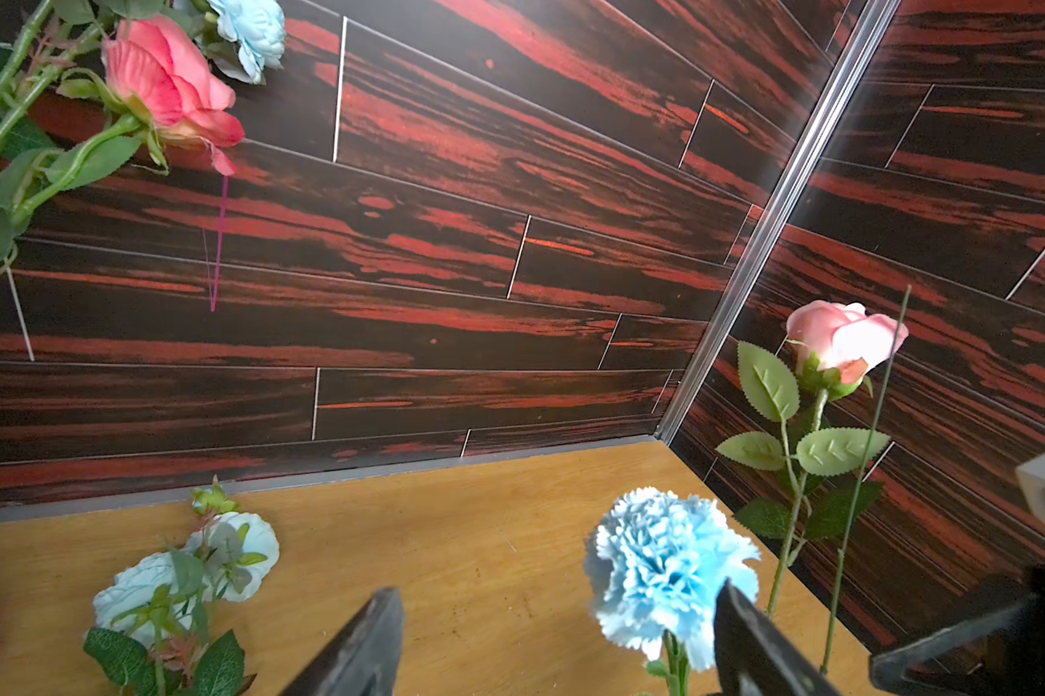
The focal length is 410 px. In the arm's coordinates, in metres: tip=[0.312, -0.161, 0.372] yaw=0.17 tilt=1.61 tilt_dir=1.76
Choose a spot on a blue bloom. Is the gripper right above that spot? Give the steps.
Blue bloom: at (262, 26)
Going straight down, the gripper lands: below the picture
Error right in the picture ≈ -0.240 m
Error up in the picture ≈ 0.281 m
Picture right, in the arm's axes = (cos(yaw), sin(yaw)) = (cos(0.17), sin(0.17)) = (0.986, 0.169)
Picture up, in the arm's axes = (-sin(yaw), cos(yaw)) = (-0.169, 0.986)
Move = error right × picture right + error up × picture up = -0.240 × (0.986, 0.169) + 0.281 × (-0.169, 0.986) = (-0.284, 0.237) m
Goal = tip + move = (0.312, -0.161) + (-0.284, 0.237) = (0.028, 0.076) m
Length of the move = √((-0.284)² + 0.237²) = 0.370 m
Lined up (within 0.02 m)? 0.370 ≥ 0.02, so no
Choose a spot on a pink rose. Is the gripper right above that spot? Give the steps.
Pink rose: at (160, 78)
Going straight down, the gripper lands: below the picture
Error right in the picture ≈ -0.254 m
Error up in the picture ≈ 0.213 m
Picture right, in the arm's axes = (cos(yaw), sin(yaw)) = (cos(0.17), sin(0.17)) = (0.986, 0.169)
Picture up, in the arm's axes = (-sin(yaw), cos(yaw)) = (-0.169, 0.986)
Move = error right × picture right + error up × picture up = -0.254 × (0.986, 0.169) + 0.213 × (-0.169, 0.986) = (-0.286, 0.167) m
Goal = tip + move = (0.312, -0.161) + (-0.286, 0.167) = (0.026, 0.006) m
Length of the move = √((-0.286)² + 0.167²) = 0.331 m
Lined up (within 0.02 m)? 0.331 ≥ 0.02, so no
